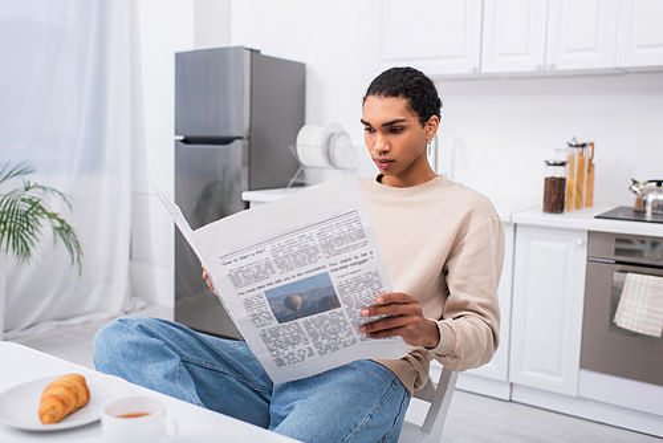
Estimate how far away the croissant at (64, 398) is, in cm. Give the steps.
Opposite edges: (38, 414), (87, 384)
Physical span ~ 7.1 cm
Apparent span = sqrt((87 - 38)**2 + (414 - 384)**2) = 57 px
Focal length ~ 560 px
Distance from the camera = focal length * physical span / apparent span = 560 * 7.1 / 57 = 69.8 cm
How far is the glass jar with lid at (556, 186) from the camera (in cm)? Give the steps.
Opposite edges: (555, 160), (553, 213)
Physical span ~ 21.3 cm
Apparent span = sqrt((555 - 553)**2 + (213 - 160)**2) = 53 px
Distance from the camera = focal length * physical span / apparent span = 560 * 21.3 / 53 = 225.1 cm
